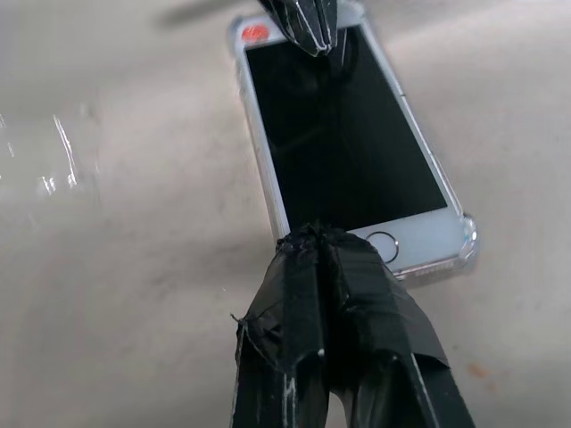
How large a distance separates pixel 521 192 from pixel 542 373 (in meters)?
0.051

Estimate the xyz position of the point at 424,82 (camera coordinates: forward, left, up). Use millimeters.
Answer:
(128, -52, 48)

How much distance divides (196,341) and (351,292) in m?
0.055

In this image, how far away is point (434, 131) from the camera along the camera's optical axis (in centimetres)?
11.8

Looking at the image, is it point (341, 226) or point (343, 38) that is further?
point (343, 38)

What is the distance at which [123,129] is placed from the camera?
0.435 ft

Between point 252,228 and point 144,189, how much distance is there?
0.042 m

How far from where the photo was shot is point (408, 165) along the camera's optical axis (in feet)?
0.367

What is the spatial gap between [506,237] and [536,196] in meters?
0.018

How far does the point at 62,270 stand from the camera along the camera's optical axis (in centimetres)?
11.2

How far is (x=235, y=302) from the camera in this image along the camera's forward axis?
10.2cm

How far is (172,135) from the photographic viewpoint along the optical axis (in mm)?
129

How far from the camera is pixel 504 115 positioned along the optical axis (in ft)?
0.394

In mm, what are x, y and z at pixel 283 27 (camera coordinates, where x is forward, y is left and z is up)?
(137, -1, 74)

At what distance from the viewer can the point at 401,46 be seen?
0.135 m
